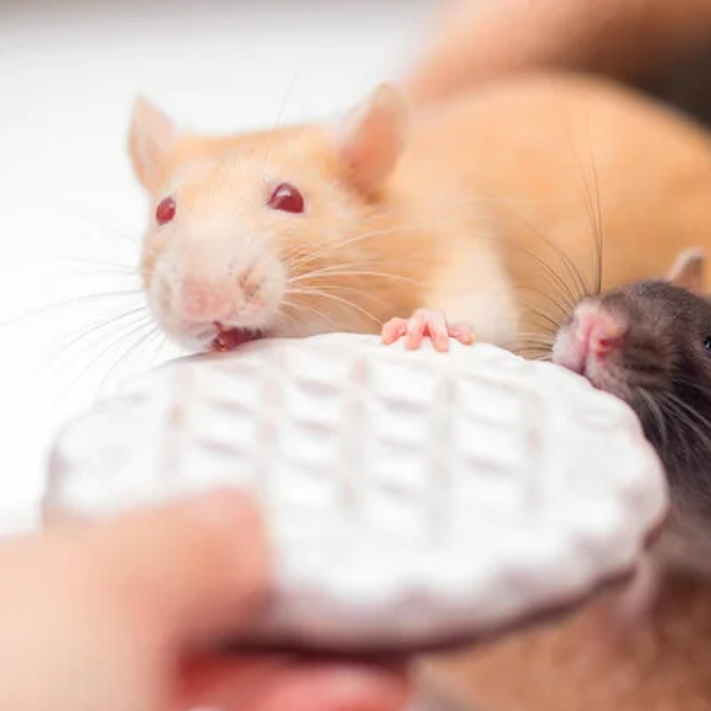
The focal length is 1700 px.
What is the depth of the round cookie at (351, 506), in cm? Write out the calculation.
Opposite edges: (46, 467), (661, 518)
Real span ≈ 6.8 cm
Span in the image = √((661 - 46)² + (518 - 467)²) = 617 px
Distance = focal length × real span / span in the image = 1700 × 6.8 / 617 = 18.7 cm
